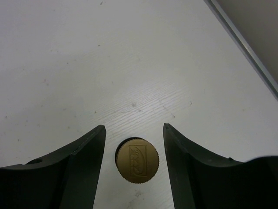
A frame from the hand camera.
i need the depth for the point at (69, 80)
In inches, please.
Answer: Estimated at 10.9 in.
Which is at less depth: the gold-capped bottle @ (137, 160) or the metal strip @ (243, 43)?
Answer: Pretty sure it's the gold-capped bottle.
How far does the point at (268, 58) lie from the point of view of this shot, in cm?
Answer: 33.1 cm, roughly.
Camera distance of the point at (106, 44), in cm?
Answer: Around 29.8 cm.
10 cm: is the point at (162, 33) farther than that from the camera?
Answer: Yes
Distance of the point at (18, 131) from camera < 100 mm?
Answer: No
